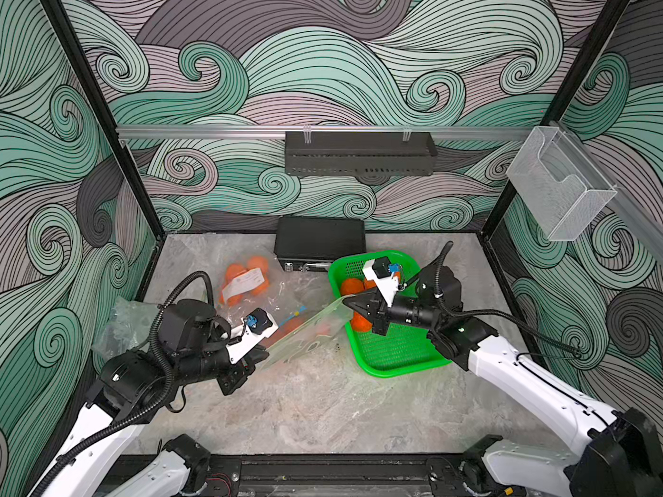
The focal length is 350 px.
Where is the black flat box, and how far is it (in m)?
(294, 237), 1.146 m
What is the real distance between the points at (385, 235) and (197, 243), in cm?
66.3
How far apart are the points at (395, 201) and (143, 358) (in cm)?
94.7
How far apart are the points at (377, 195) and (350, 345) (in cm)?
54.8
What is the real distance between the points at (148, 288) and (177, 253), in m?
0.151
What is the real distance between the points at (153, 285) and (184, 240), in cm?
20.2
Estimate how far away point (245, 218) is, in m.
1.229
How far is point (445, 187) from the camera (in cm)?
113.6
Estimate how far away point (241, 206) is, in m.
1.217
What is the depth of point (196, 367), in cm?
50.8
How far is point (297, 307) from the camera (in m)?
0.900
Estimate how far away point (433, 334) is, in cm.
60.6
